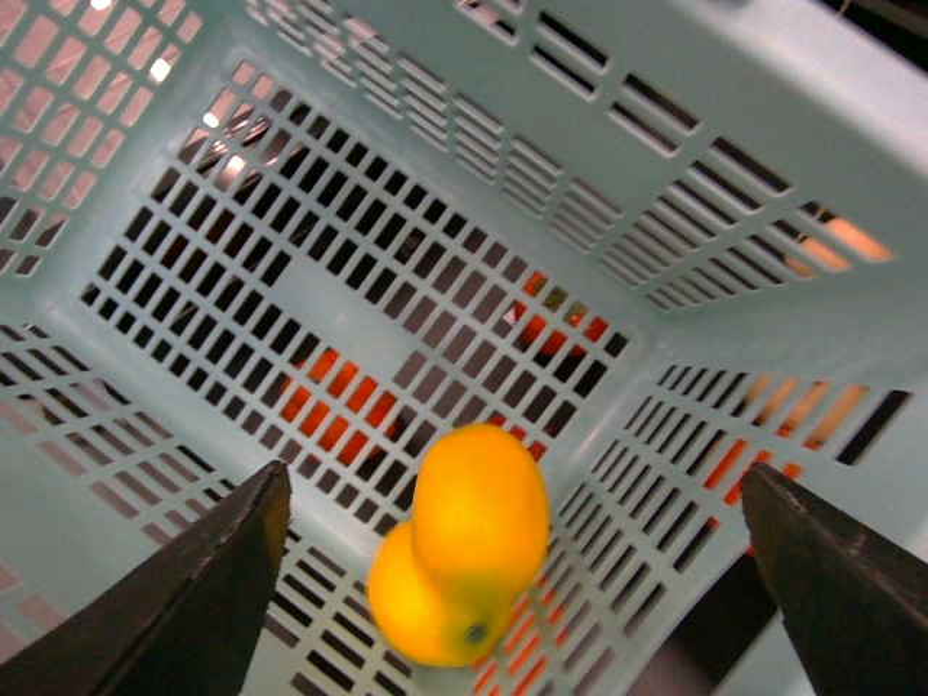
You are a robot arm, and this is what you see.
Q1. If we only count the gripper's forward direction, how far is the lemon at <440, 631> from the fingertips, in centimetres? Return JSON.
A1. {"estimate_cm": 7.8}

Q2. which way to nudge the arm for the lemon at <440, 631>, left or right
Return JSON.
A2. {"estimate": "left"}

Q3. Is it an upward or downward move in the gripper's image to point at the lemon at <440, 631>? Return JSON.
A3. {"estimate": "down"}

